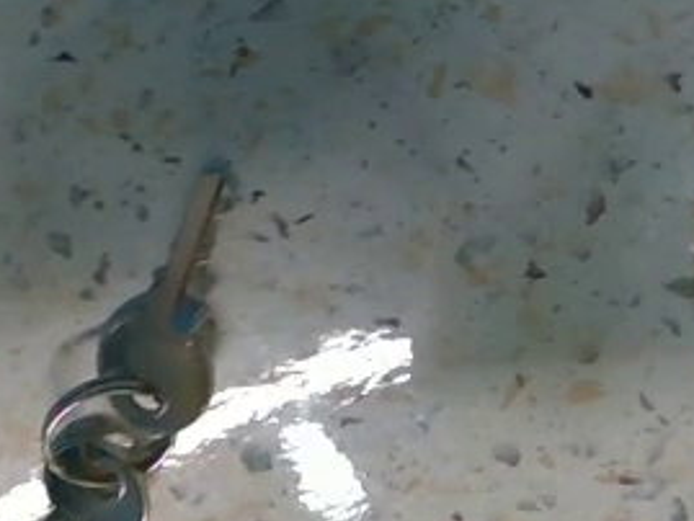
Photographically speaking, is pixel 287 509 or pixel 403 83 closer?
pixel 403 83

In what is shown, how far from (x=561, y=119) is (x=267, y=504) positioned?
0.055 meters

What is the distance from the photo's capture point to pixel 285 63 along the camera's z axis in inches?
3.93

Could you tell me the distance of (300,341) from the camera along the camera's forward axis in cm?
11.2

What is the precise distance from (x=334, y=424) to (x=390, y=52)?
43mm

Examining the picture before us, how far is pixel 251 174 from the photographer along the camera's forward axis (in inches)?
4.11

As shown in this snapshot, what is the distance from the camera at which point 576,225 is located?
0.107 metres

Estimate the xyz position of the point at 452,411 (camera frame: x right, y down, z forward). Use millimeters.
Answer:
(11, 17, 116)

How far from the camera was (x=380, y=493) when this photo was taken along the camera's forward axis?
120 millimetres

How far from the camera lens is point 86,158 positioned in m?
0.104

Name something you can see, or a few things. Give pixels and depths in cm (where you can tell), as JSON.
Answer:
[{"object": "small ring", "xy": [91, 434]}, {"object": "key", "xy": [187, 259], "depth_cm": 10.8}]

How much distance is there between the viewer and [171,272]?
109mm

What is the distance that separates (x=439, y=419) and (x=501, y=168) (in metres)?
0.030

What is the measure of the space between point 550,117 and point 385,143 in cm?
1.6

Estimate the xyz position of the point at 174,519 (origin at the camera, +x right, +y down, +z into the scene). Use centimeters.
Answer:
(-2.1, 3.1, 12.2)

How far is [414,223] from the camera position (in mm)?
107
